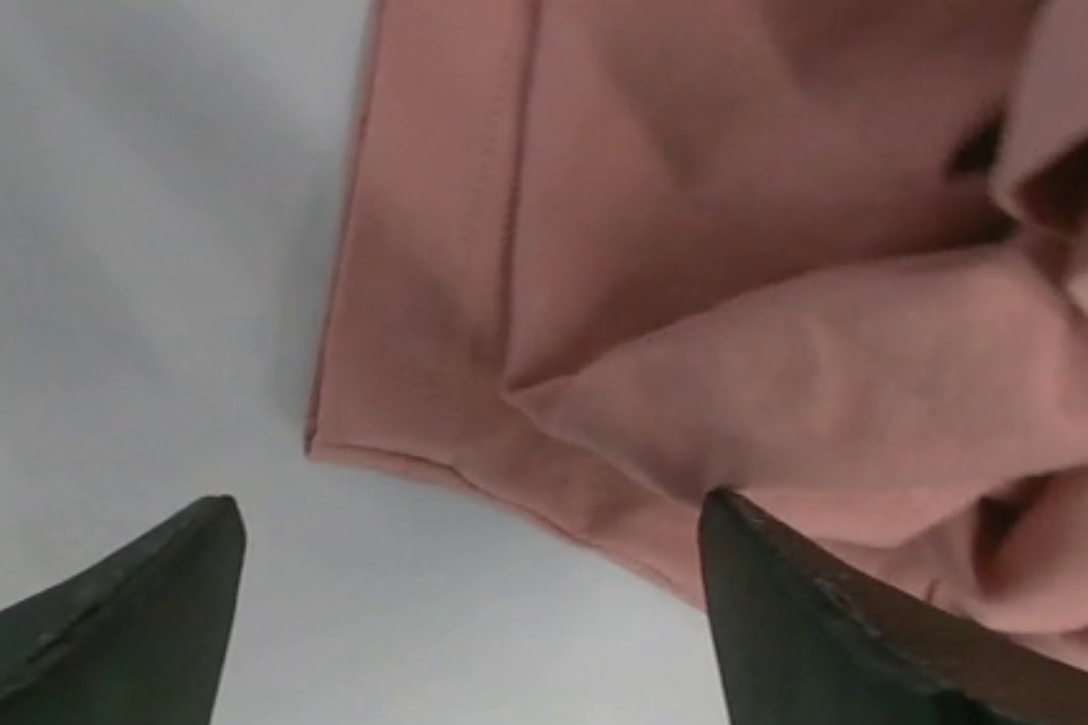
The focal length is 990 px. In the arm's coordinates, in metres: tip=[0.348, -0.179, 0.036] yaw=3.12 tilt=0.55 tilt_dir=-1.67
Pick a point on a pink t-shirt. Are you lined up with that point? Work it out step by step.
Pink t-shirt: pixel (419, 409)
Going straight down, the gripper lands at: (461, 464)
Offset right in the image ≈ -0.006 m
Offset up in the image ≈ 0.010 m
Image right, in the arm's axes = (cos(yaw), sin(yaw)) = (cos(3.12), sin(3.12)) = (-1.000, 0.022)
Image up, in the arm's axes = (-sin(yaw), cos(yaw)) = (-0.022, -1.000)
Move = offset right × image right + offset up × image up = -0.006 × (-1.000, 0.022) + 0.010 × (-0.022, -1.000) = (0.006, -0.010) m
Target = tip + move = (0.348, -0.179) + (0.006, -0.010) = (0.354, -0.189) m
Length of the move = √(0.006² + (-0.010)²) = 0.012 m
Lined up (within 0.02 m)? 0.012 < 0.02, so yes
